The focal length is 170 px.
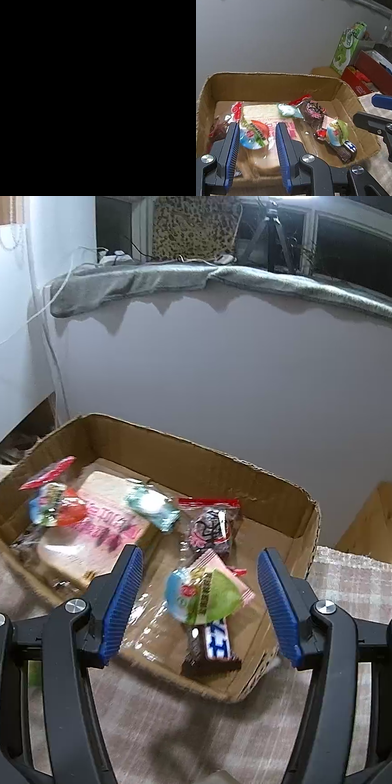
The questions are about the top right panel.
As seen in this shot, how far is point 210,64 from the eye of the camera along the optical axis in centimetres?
58.6

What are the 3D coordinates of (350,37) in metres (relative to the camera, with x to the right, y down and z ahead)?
(0.315, -0.306, 0.808)

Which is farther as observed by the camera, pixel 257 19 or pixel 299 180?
pixel 257 19

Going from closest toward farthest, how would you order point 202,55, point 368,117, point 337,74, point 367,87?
point 368,117, point 202,55, point 367,87, point 337,74

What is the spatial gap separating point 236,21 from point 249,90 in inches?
14.77

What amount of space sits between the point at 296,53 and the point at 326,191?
75.6cm

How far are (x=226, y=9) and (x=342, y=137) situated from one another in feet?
1.703

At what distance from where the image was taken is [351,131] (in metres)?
0.295

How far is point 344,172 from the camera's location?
0.258ft

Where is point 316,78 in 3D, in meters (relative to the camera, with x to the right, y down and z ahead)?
(0.042, -0.035, 0.309)

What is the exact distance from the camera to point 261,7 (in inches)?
20.91

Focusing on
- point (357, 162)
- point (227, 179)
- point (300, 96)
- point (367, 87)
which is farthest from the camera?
point (367, 87)

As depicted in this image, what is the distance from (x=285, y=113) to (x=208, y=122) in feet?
0.394

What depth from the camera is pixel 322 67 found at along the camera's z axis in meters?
0.951

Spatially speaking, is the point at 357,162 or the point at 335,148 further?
the point at 335,148

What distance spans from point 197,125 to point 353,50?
82.8cm

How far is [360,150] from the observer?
0.877ft

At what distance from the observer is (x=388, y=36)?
1068 mm

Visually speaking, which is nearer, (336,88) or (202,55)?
(336,88)

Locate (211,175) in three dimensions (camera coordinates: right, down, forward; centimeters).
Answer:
(-3.8, 3.9, 6.7)

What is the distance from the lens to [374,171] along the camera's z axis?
10.39 inches

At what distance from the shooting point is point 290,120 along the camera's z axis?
0.252m

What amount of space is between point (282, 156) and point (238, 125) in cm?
4.2
